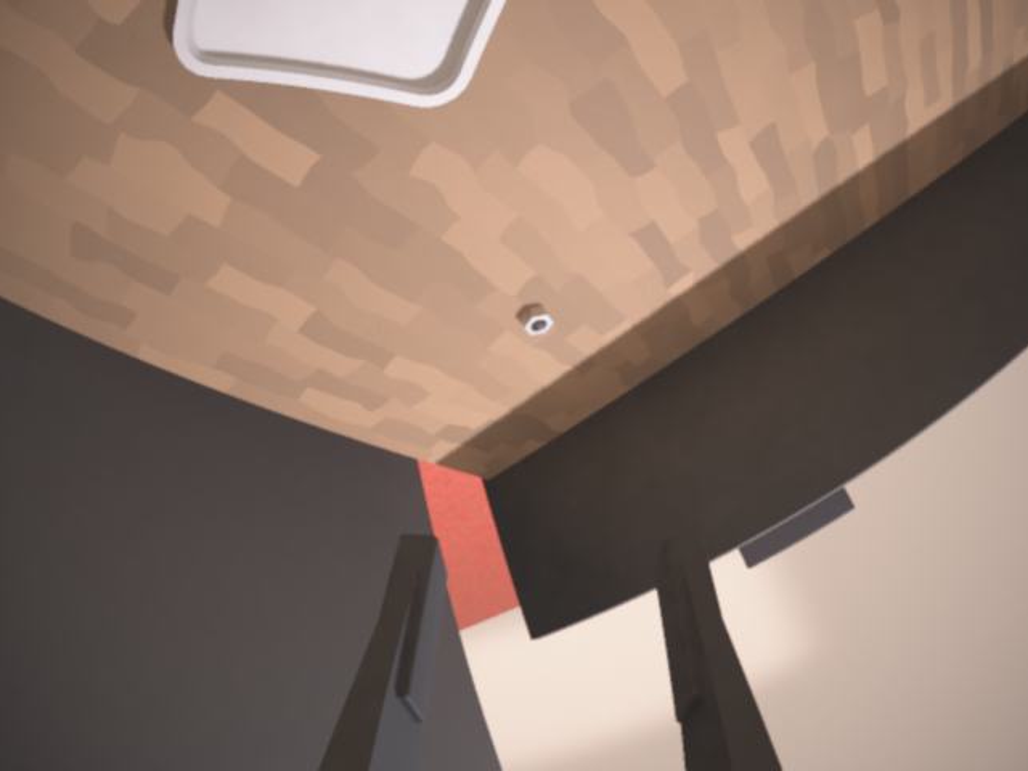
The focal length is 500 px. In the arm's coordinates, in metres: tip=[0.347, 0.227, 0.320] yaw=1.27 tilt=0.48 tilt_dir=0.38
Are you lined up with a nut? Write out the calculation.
Nut: at (537, 325)
Spot straight below the gripper: (404, 78)
Offset right in the picture ≈ 0.082 m
Offset up in the picture ≈ -0.265 m
Picture right, in the arm's axes = (cos(yaw), sin(yaw)) = (cos(1.27), sin(1.27)) = (0.296, 0.955)
Picture up, in the arm's axes = (-sin(yaw), cos(yaw)) = (-0.955, 0.296)
Move = offset right × picture right + offset up × picture up = 0.082 × (0.296, 0.955) + (-0.265) × (-0.955, 0.296) = (0.277, 0.000) m
Target = tip + move = (0.347, 0.227) + (0.277, 0.000) = (0.624, 0.227) m
Distance to move = √(0.277² + 0.000²) = 0.277 m
Lined up (within 0.02 m)? 0.277 ≥ 0.02, so no
